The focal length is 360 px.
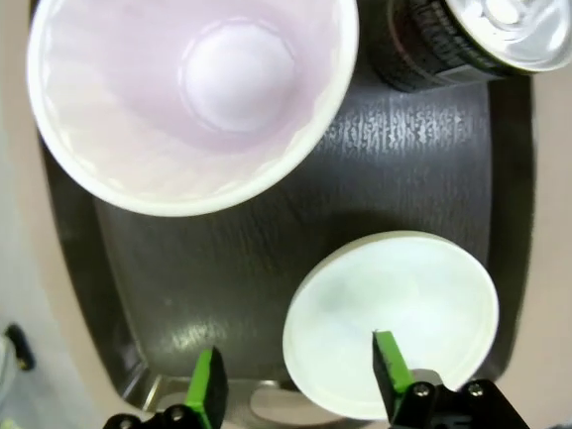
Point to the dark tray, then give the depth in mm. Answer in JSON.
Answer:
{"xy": [400, 161], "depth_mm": 204}

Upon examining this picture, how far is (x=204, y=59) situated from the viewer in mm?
185

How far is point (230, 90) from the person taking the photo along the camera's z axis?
0.19m

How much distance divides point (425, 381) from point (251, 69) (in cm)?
17.1

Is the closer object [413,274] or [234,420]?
[413,274]

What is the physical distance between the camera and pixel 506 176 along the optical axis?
20.0cm

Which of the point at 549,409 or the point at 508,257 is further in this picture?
the point at 549,409

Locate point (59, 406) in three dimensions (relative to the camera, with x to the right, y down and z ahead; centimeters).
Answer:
(-21.8, 18.7, 26.4)

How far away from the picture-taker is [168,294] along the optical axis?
22.2 cm

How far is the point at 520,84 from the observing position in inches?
7.08

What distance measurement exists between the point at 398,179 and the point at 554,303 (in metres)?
0.20

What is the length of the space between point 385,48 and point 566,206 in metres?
0.20

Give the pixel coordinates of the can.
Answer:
[480, 22]

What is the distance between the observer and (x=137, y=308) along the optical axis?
8.88 inches

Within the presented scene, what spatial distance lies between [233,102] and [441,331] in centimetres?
17.0

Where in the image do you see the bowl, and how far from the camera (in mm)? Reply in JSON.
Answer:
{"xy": [392, 320], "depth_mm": 179}

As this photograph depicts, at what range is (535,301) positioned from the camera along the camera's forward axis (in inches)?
9.59

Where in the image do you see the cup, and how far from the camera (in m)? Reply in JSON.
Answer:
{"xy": [188, 82], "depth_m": 0.186}

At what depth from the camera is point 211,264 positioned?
217mm

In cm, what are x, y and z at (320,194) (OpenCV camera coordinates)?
(2.0, -1.2, 20.9)
